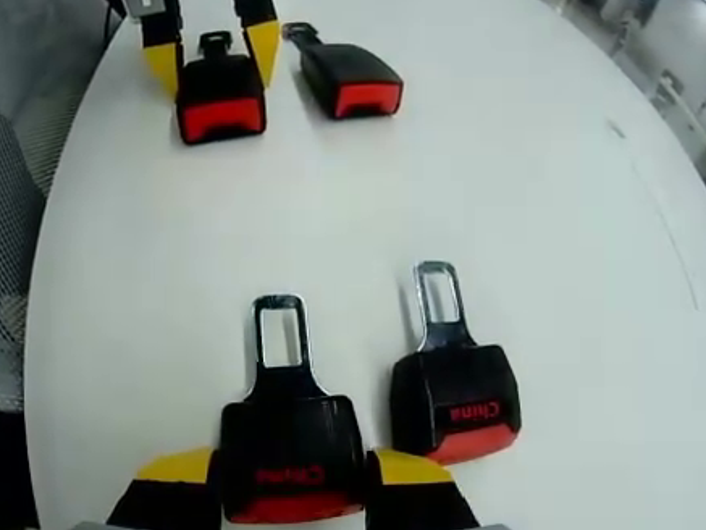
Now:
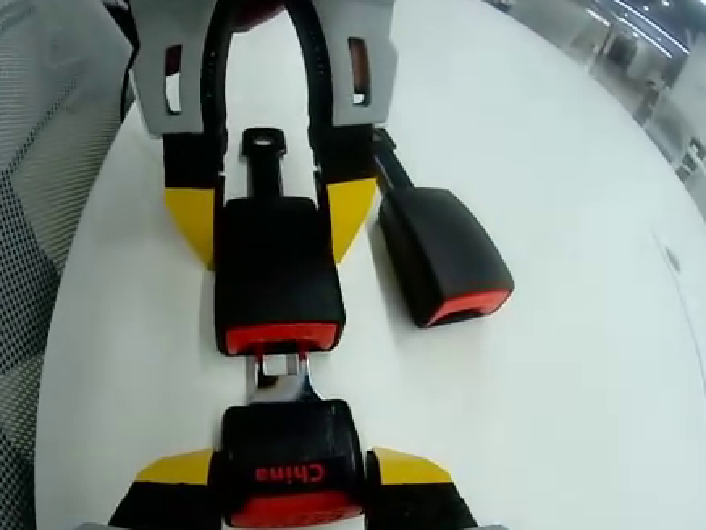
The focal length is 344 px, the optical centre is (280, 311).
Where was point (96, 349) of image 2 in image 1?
[92, 164]
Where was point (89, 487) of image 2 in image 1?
[78, 248]
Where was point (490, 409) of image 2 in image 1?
[404, 173]
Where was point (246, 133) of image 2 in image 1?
[202, 36]
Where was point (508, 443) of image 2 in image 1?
[428, 198]
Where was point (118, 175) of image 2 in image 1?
[106, 75]
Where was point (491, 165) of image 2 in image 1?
[409, 45]
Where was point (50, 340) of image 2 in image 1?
[57, 170]
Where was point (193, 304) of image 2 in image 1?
[163, 126]
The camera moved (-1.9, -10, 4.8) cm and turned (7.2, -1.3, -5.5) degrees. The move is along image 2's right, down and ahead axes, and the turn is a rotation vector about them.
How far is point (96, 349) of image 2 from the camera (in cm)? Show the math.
In image 1: (92, 164)
Lens distortion: too large to triangulate
Estimated depth: about 14.8 cm
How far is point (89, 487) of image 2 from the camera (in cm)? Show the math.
In image 1: (78, 248)
Lens distortion: too large to triangulate
Estimated depth: about 11.9 cm
